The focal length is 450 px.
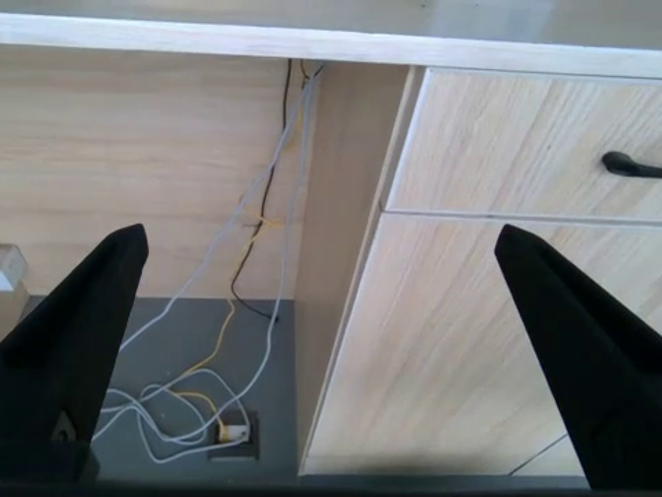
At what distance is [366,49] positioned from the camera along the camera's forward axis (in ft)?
0.984

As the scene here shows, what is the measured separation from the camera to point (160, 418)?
3.352ft

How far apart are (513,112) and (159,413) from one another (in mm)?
998

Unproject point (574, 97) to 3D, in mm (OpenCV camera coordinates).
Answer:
(170, -106, 337)

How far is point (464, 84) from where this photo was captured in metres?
0.321

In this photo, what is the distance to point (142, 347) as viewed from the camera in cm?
111.3

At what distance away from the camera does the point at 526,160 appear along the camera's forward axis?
38.0cm

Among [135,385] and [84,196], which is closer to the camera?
[84,196]

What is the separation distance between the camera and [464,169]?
0.382m

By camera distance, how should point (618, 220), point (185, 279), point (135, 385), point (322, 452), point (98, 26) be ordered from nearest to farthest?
point (98, 26), point (618, 220), point (322, 452), point (135, 385), point (185, 279)

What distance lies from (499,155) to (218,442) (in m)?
0.910

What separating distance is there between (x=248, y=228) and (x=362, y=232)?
637 mm

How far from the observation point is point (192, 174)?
925mm

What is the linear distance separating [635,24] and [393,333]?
1.230 feet

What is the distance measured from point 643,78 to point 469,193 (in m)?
0.138

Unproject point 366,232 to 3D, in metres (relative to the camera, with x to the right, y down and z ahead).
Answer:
(0.032, -0.013, 0.438)

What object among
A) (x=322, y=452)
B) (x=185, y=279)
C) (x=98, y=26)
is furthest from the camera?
(x=185, y=279)

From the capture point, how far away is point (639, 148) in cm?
38.1

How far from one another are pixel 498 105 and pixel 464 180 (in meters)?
0.071

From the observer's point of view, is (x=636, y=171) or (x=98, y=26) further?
(x=636, y=171)

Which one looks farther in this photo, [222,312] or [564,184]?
[222,312]

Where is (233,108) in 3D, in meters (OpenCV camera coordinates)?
(-0.178, -0.252, 0.821)

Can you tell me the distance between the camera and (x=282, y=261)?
1141 mm
